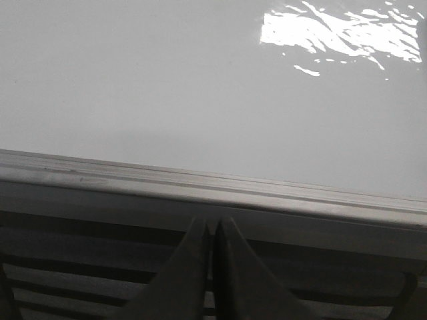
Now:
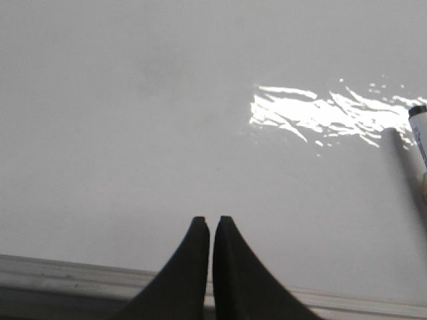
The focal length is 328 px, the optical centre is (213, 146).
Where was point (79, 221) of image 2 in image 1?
[79, 115]
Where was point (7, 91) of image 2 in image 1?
out of view
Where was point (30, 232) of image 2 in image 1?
[28, 126]
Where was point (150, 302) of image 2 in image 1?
on the gripper
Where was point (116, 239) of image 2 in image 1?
[121, 134]
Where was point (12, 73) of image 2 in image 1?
out of view
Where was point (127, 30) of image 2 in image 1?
out of view
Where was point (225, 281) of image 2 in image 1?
on the gripper
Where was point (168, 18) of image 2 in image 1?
out of view
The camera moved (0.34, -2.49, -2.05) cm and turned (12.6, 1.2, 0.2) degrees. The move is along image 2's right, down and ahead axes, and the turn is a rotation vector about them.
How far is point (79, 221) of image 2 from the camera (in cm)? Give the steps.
In image 1: (79, 115)
Lens distortion: small
Corrected for the turn = (79, 115) rotated by (-12.6, -1.2, -0.2) degrees = (70, 188)
Shift in y = 188 − 221 = -33 px
Pixels from centre = 188 − 146 = 42 px
Depth = (focal length × move down − pixels from centre × move ahead) / shift = (328 × (-2.49) − 42 × (-2.05)) / (-33) = (-816.72 − (-86.1)) / (-33) = -730.62 / (-33) = 22.1 cm
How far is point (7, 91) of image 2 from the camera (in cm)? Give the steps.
In image 1: out of view, so can't triangulate
Depth ≈ 25.7 cm
